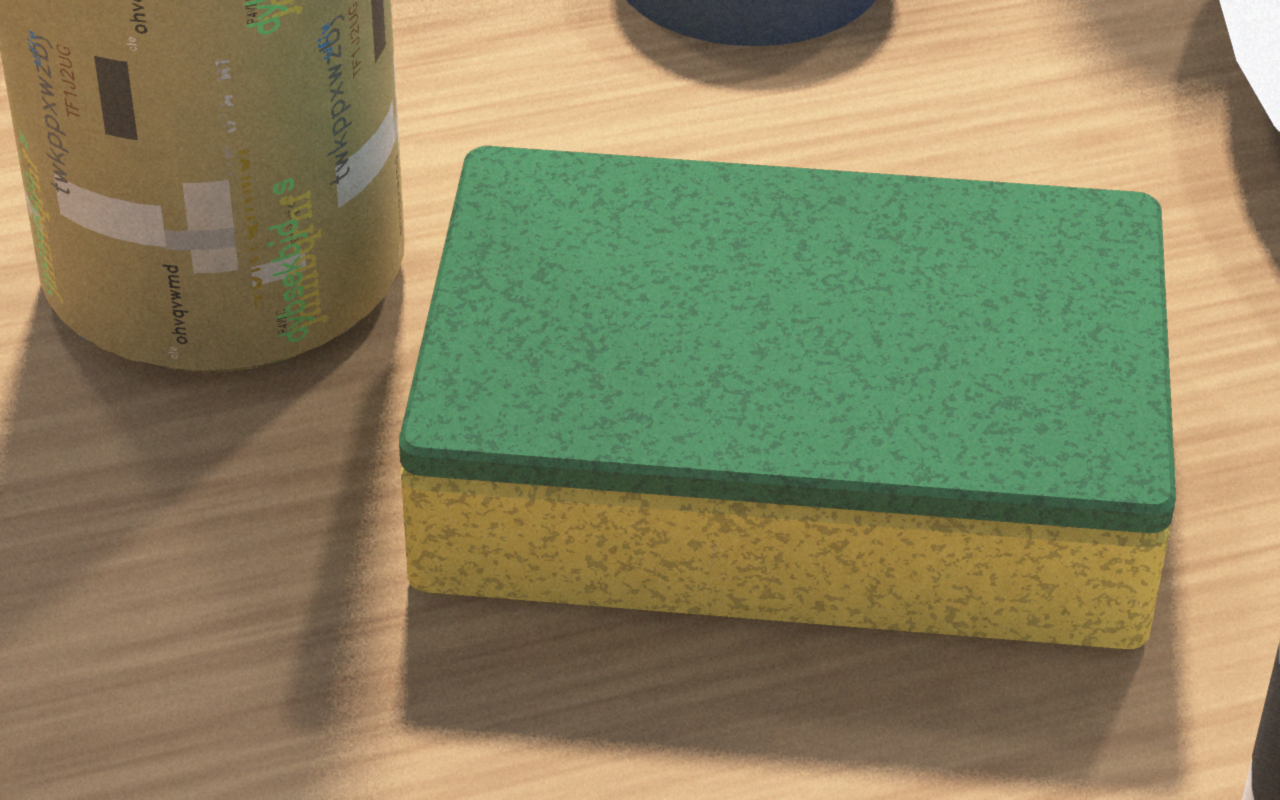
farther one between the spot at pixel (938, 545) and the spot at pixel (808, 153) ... The spot at pixel (808, 153)
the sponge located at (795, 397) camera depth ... 43.3 centimetres
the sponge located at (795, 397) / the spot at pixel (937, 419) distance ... 2.1 centimetres
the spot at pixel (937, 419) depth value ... 43.0 centimetres
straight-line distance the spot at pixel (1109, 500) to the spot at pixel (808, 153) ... 13.1 centimetres
